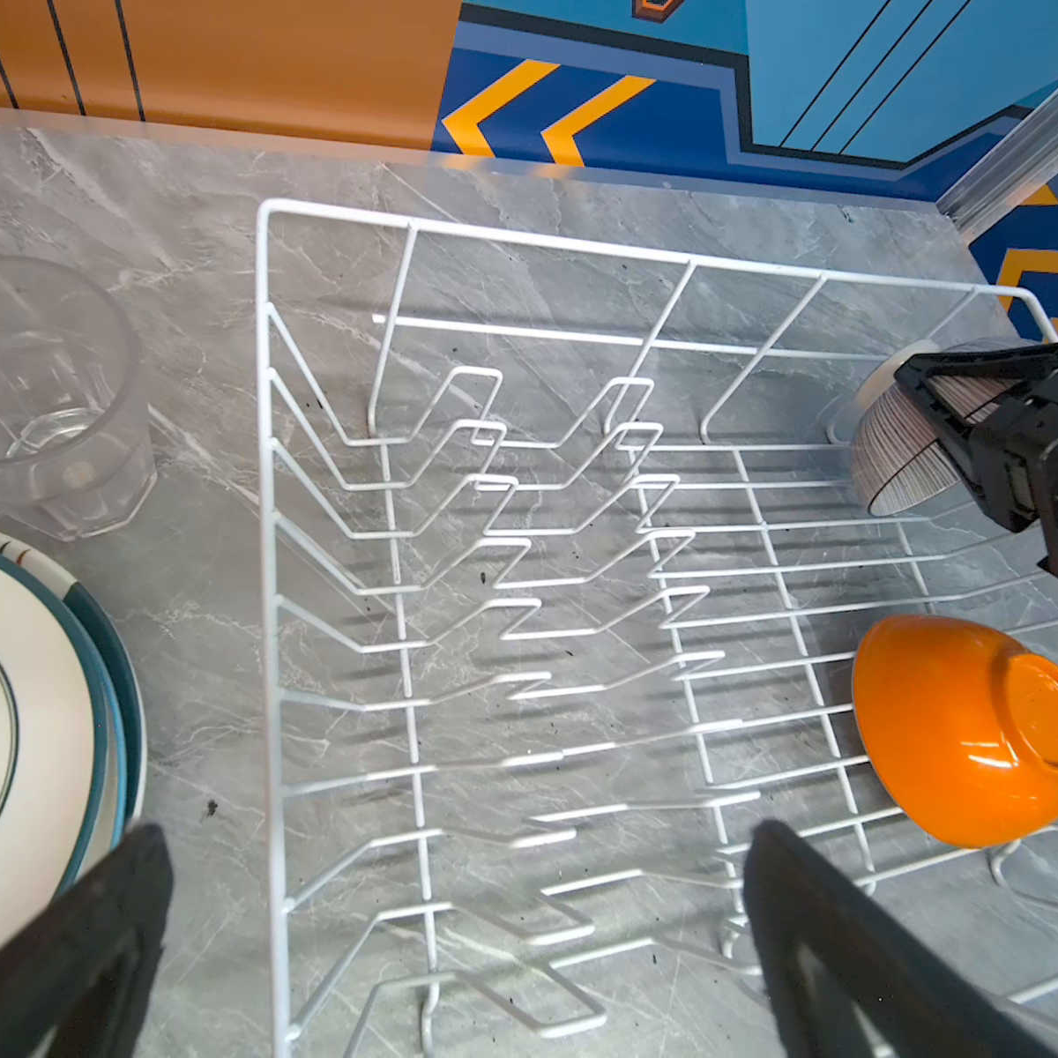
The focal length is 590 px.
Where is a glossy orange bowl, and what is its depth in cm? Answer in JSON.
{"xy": [969, 711], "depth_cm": 28.9}
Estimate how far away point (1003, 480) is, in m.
0.243
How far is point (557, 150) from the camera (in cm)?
49.2
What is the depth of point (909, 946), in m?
0.069
